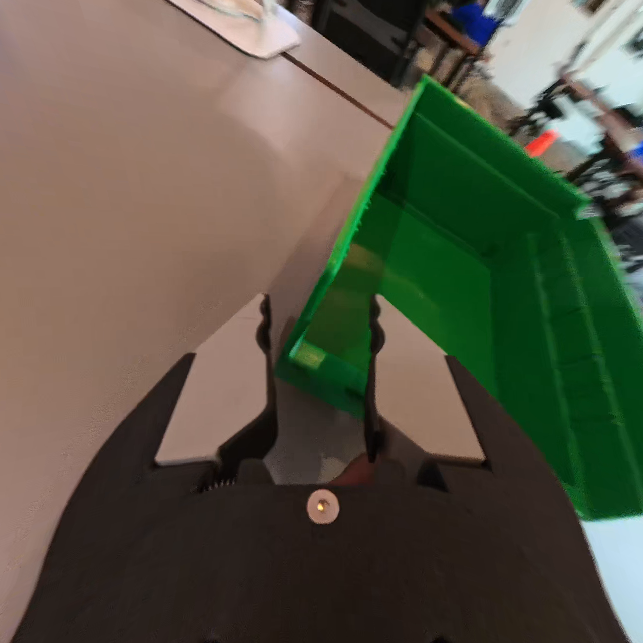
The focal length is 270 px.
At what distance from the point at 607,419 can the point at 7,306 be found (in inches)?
13.36

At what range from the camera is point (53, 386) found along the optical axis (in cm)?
12.8

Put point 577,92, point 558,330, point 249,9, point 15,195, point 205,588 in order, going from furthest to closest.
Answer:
point 577,92, point 249,9, point 558,330, point 15,195, point 205,588

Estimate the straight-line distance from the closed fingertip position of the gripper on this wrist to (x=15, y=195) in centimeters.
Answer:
19.2

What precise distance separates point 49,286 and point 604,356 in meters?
0.344

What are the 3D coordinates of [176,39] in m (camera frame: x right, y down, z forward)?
(-0.162, -0.314, 0.301)

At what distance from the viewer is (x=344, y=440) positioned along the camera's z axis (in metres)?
0.172

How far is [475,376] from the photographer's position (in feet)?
0.774

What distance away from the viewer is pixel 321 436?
0.167 metres

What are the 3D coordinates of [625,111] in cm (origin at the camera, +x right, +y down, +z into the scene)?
(315.6, -218.2, 280.2)

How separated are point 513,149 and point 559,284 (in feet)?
0.435

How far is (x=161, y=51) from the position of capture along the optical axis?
28.1 cm

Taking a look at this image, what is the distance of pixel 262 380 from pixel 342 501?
41 millimetres

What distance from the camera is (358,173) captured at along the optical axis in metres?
0.323

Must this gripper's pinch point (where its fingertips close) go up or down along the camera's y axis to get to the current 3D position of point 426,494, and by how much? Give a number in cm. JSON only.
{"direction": "down", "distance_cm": 4.8}

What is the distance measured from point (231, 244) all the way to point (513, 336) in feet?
0.854

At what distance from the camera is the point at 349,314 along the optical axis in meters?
0.215

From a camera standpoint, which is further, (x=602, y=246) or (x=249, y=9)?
(x=249, y=9)

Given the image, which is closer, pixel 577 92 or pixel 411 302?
pixel 411 302

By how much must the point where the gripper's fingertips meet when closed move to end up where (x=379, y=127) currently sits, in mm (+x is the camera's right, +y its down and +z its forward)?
(88, -276, 252)

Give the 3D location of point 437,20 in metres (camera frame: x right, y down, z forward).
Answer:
(0.648, -1.678, 1.502)

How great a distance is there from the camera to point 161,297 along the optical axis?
0.550ft

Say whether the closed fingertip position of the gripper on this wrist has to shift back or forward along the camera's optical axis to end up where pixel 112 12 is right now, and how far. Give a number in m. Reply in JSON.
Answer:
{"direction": "forward", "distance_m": 0.125}

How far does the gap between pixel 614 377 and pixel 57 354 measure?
32.2 cm

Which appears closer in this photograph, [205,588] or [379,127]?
[205,588]

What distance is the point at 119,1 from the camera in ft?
0.954

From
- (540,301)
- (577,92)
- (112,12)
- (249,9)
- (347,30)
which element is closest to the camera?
(540,301)
